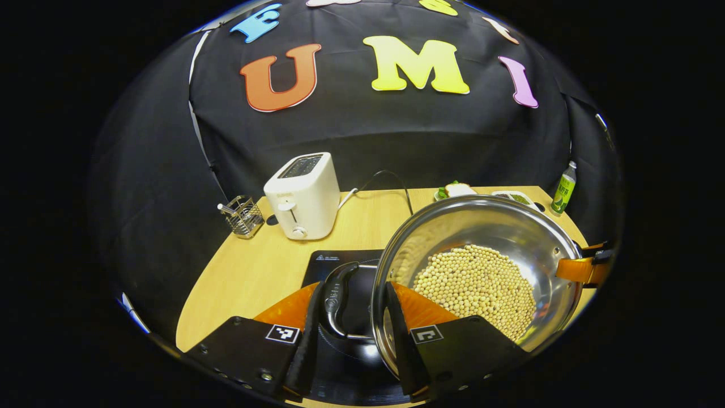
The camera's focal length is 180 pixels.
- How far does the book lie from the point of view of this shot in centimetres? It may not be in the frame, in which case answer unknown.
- unknown
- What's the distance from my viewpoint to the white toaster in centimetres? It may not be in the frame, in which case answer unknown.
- Somewhere near 32.3 cm.
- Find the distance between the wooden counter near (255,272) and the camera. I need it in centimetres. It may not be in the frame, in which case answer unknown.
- Around 31.5 cm.
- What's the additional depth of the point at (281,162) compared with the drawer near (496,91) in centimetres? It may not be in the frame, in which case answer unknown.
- unknown
